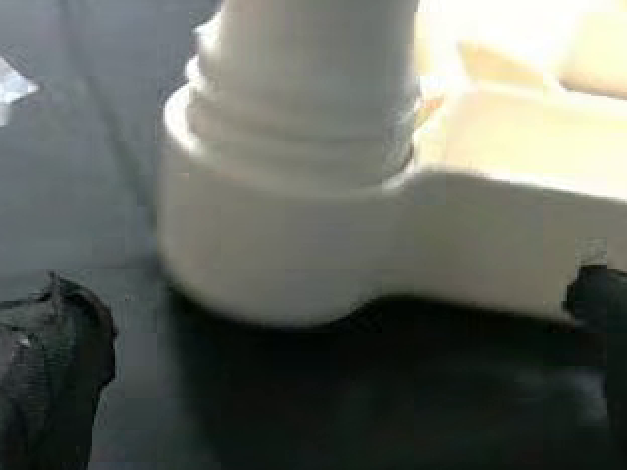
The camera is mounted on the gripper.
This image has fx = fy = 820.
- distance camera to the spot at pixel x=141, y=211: 22.3 centimetres
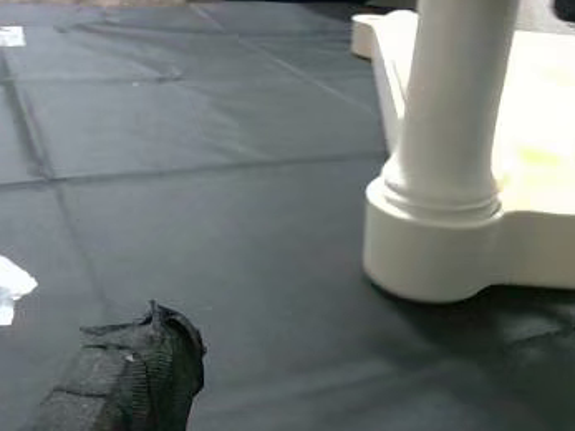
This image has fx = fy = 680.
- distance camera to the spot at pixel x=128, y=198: 34.6 centimetres
